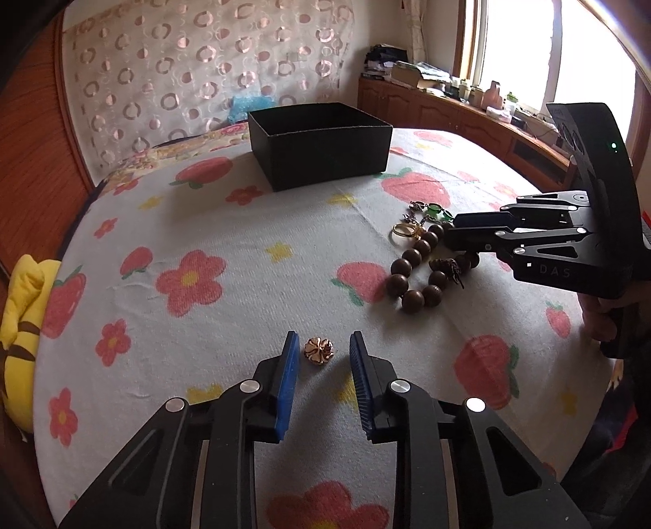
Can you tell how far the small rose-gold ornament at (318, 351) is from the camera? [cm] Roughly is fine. 12 centimeters
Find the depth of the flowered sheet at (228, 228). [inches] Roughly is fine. 7 inches
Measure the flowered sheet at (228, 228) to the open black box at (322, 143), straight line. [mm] 111 millimeters
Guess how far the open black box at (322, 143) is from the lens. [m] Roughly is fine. 0.20 meters
